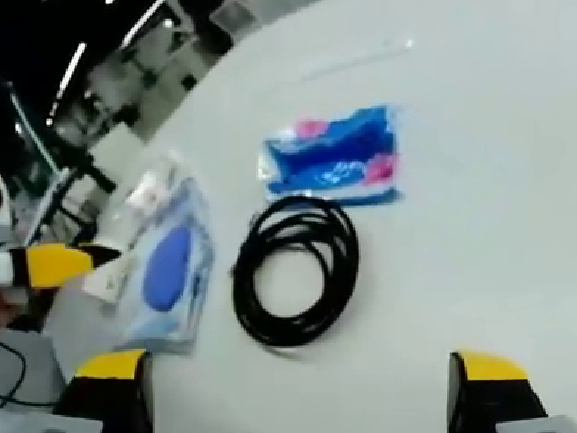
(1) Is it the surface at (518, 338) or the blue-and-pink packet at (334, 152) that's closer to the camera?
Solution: The surface at (518, 338) is in front.
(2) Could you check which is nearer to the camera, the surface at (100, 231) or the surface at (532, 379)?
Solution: Going with the surface at (532, 379).
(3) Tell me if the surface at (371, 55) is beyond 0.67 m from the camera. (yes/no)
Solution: No
